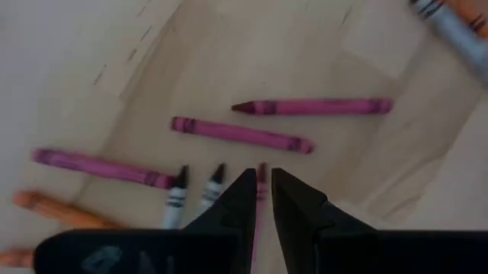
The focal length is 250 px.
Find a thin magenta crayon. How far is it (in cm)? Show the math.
Position in the image: (375, 106)
Edge pixels: (232, 107), (392, 106)
Span in the image = sqrt((392 - 232)**2 + (107 - 106)**2) = 160 px
Physical span ~ 9.6 cm
Distance from the camera = focal length * physical span / span in the image = 250 * 9.6 / 160 = 15.0 cm
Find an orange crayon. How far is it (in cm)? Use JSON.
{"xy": [29, 200], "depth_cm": 14.1}
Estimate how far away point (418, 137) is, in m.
0.149
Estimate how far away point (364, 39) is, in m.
0.146
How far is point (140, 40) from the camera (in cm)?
14.3
